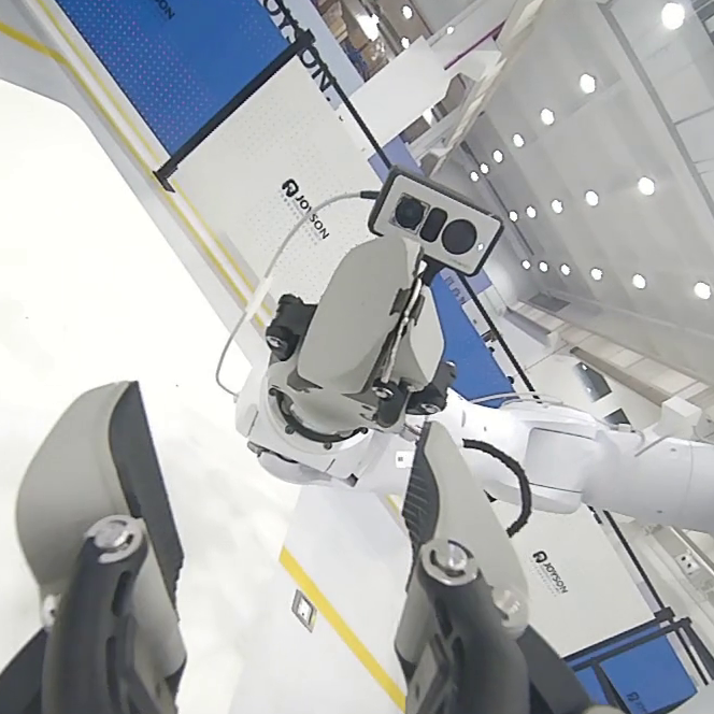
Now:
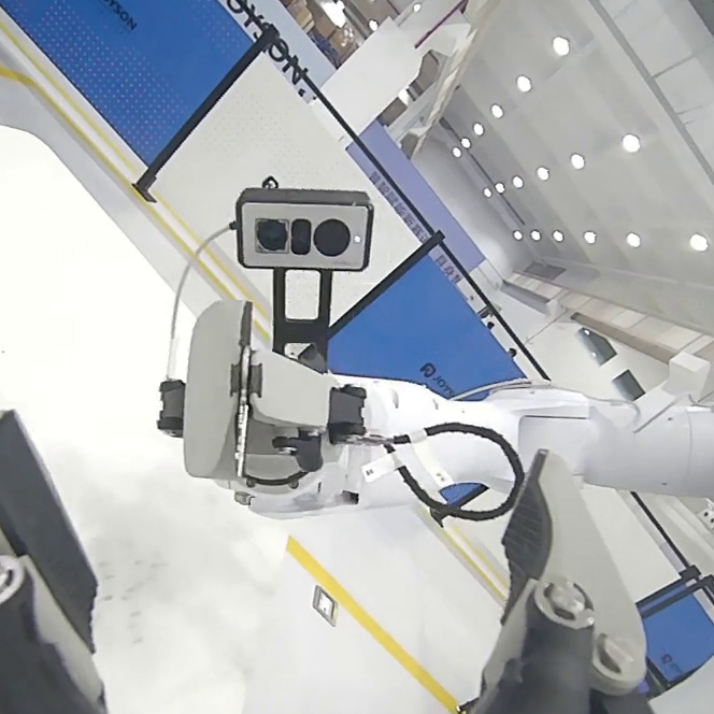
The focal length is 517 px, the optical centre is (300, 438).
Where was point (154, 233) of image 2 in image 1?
[171, 223]
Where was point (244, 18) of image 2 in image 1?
[281, 20]
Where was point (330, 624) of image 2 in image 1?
[307, 629]
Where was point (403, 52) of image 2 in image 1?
[432, 72]
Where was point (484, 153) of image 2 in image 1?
[501, 180]
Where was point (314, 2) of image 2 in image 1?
[349, 13]
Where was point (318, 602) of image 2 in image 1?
[297, 607]
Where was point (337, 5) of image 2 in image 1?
[371, 19]
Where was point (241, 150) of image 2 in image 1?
[264, 149]
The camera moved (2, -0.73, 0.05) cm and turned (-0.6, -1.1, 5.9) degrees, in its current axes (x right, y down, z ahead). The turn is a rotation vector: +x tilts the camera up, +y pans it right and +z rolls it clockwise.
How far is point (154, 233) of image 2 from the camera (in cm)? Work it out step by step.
Same point in image 1: (171, 223)
Lens distortion: small
With the camera's turn undone = (171, 223) rotated by (0.6, 1.1, -5.9) degrees = (159, 232)
Parallax in x = 159 - 154 = 5 px, too small to triangulate
Depth by eye: about 303.6 cm
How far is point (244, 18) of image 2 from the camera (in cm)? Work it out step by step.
Same point in image 1: (281, 20)
Lens distortion: too large to triangulate
Depth by eye: about 288.9 cm
